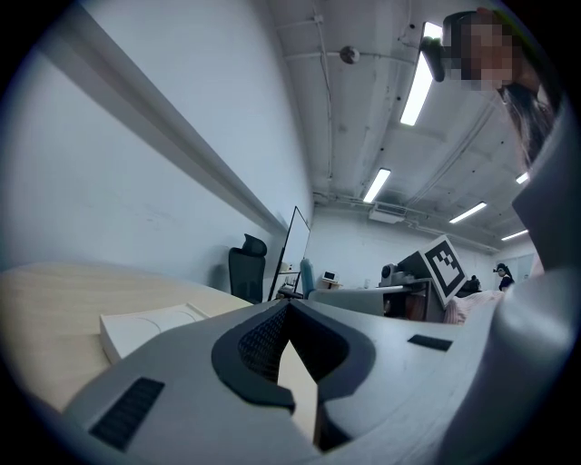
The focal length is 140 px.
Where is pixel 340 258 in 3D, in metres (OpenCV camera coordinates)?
(1.492, 0.831, 3.732)

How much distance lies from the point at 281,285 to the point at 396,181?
376.2cm

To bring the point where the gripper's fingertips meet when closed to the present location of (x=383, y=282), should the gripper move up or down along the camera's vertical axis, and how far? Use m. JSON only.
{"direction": "down", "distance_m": 0.023}

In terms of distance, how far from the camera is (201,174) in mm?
762

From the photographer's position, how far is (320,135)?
6.812 ft

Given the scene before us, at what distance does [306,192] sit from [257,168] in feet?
6.70

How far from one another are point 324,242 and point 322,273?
3.050ft

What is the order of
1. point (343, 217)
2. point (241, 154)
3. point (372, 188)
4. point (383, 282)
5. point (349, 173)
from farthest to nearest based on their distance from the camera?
point (343, 217) → point (349, 173) → point (372, 188) → point (241, 154) → point (383, 282)

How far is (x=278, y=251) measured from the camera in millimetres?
2366

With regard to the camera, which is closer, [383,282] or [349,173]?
[383,282]

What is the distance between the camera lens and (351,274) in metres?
3.53

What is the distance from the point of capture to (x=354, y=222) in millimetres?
3955

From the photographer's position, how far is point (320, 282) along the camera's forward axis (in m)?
3.66

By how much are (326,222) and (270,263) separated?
8.505 feet

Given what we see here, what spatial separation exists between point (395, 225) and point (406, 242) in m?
0.63

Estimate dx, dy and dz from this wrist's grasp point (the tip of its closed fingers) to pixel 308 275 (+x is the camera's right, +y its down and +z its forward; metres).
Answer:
(0.014, -0.001, 0.040)

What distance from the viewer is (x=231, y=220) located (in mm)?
1146

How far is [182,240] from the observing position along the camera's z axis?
0.73 meters

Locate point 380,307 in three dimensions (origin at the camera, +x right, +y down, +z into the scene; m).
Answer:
(0.085, 0.072, 0.103)

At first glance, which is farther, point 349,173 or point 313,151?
point 349,173

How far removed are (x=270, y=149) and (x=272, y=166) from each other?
0.575 feet

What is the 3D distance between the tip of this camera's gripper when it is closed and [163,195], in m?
0.83

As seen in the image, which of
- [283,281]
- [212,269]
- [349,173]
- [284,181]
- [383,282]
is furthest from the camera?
[283,281]

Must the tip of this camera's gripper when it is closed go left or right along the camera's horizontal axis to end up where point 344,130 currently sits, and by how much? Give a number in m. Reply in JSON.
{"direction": "right", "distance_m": 0.953}

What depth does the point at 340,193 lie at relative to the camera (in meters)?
3.69

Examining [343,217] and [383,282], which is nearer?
[383,282]

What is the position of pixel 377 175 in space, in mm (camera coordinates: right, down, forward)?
(1562, -950, 2085)
